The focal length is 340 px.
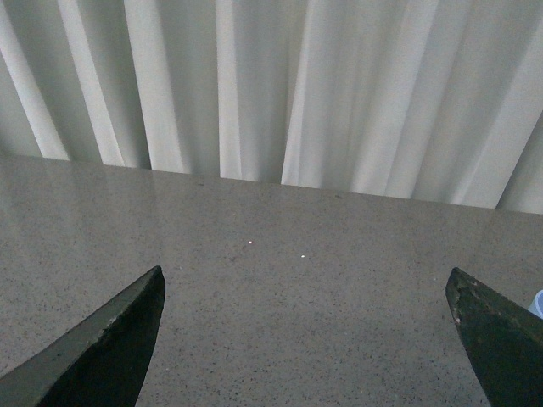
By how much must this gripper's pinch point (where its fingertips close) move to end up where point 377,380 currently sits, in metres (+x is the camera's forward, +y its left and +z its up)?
(0.245, -0.100, -0.156)

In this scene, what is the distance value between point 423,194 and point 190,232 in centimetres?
46.6

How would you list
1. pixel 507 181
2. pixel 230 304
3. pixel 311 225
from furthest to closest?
pixel 507 181
pixel 311 225
pixel 230 304

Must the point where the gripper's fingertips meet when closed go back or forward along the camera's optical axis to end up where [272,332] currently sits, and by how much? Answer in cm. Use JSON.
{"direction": "forward", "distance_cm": 29.0}

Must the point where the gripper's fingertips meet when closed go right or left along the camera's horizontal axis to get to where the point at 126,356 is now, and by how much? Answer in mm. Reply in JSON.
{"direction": "left", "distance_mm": 42}

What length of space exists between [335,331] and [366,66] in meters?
0.43

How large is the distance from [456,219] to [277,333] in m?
0.43

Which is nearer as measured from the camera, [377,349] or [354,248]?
[377,349]

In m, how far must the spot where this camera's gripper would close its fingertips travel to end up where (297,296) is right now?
0.35

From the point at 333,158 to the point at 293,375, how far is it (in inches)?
17.20

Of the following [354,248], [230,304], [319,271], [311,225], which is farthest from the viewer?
[311,225]

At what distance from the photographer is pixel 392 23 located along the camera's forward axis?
1.687 ft

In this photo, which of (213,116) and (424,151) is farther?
(213,116)

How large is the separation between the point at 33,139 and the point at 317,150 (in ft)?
2.11

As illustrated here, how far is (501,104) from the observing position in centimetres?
55.2

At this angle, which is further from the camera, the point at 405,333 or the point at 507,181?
the point at 507,181

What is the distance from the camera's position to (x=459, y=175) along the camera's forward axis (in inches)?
25.44

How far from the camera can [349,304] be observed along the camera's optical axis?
1.421 ft

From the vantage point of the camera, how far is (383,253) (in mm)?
527

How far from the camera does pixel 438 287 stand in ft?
1.53

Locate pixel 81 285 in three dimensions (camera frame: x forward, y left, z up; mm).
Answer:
(439, 248, -100)

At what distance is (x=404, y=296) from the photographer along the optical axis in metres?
0.45

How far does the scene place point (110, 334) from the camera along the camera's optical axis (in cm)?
7.0

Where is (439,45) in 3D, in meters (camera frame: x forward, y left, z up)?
(0.516, -0.258, 0.251)

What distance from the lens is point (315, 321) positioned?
408mm

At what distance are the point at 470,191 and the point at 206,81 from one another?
544 mm

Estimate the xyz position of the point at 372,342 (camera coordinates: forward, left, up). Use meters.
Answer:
(0.385, -0.115, -0.153)
